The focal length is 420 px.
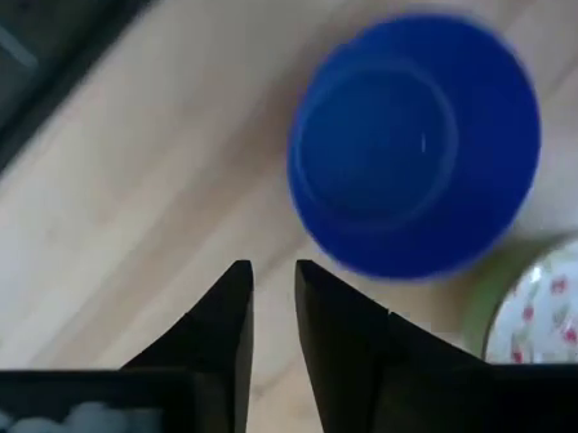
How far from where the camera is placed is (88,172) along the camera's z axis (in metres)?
0.199

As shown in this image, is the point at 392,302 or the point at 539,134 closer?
the point at 539,134

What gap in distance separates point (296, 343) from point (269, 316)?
25 millimetres

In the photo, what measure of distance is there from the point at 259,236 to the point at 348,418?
0.522 ft

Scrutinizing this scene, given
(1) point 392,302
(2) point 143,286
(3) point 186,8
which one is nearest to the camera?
(3) point 186,8

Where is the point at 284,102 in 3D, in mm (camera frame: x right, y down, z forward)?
(-3, -58, 216)

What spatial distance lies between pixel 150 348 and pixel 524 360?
27.4cm

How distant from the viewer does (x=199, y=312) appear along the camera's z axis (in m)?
0.074

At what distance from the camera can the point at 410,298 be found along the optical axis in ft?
0.853

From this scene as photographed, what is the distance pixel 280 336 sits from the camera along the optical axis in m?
0.245

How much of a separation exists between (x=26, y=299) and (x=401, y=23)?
224 mm

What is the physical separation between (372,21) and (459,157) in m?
0.086

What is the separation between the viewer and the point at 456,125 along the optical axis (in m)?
0.236

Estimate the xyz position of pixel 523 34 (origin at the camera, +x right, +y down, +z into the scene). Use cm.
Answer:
(12.6, -9.9, 24.0)

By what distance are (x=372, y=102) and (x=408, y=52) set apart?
0.029 m

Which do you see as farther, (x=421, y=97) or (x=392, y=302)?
(x=392, y=302)

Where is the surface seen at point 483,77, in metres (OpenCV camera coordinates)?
(0.092, -0.066, 0.209)

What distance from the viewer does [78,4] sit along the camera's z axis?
183 millimetres

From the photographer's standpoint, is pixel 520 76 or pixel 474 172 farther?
pixel 474 172

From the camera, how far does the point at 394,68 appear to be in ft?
0.736

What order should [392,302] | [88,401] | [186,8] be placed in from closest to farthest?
[88,401]
[186,8]
[392,302]

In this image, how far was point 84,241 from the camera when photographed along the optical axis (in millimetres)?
206

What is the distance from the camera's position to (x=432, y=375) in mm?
54
